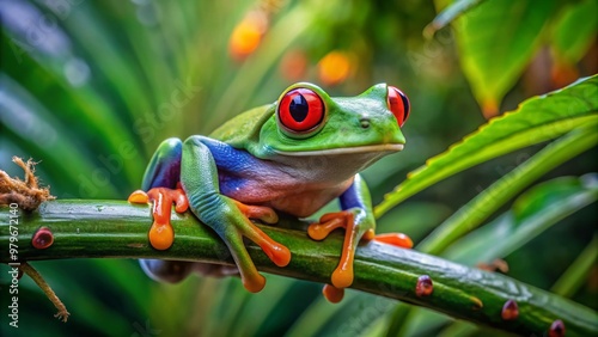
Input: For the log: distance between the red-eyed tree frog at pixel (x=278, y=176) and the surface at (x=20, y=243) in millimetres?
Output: 48 millimeters
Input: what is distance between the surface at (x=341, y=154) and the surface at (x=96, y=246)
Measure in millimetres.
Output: 42 millimeters
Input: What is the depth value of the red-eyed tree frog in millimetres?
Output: 168 millimeters
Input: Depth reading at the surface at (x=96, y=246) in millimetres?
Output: 145 millimeters
